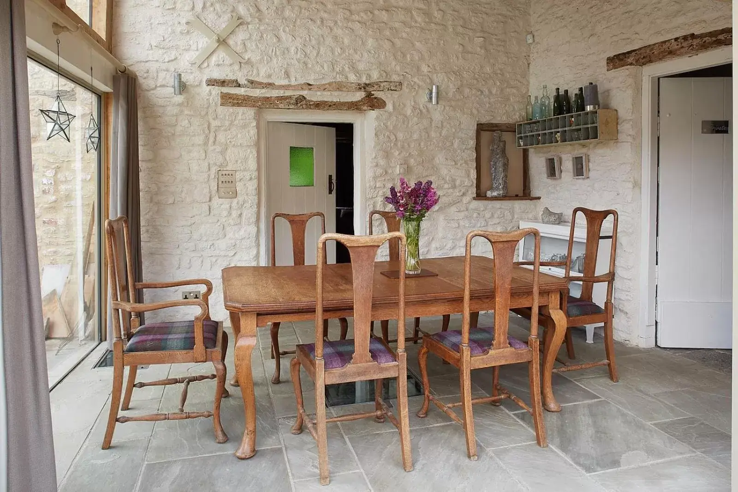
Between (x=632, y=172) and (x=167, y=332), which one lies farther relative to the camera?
(x=632, y=172)

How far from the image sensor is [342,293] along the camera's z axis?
2.74 metres

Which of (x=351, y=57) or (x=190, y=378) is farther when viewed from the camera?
(x=351, y=57)

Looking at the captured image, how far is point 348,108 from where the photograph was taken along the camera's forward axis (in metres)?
5.33

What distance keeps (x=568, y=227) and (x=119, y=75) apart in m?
4.04

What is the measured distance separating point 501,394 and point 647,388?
1099mm

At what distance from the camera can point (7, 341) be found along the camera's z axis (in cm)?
189

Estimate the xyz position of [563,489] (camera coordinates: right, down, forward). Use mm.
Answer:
(817, 1022, 2354)

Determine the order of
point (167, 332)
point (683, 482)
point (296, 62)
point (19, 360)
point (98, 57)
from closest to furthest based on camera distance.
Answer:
point (19, 360), point (683, 482), point (167, 332), point (98, 57), point (296, 62)

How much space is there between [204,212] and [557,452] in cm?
368

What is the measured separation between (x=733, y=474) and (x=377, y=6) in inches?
189

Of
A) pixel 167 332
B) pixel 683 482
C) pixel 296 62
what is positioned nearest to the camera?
pixel 683 482

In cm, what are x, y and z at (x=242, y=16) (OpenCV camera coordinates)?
(-115, -208, 510)

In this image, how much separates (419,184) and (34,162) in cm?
241

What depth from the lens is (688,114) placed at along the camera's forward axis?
4332mm

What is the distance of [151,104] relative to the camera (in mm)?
4973

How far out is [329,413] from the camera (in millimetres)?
3176

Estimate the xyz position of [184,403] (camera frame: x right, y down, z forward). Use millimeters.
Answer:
(-1052, 901, 3207)

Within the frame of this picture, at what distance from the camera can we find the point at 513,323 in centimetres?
541

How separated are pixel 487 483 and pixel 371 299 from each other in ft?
3.07

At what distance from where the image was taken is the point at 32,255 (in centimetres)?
199

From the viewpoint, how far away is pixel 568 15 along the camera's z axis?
5.23 m

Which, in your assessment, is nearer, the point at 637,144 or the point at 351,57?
the point at 637,144
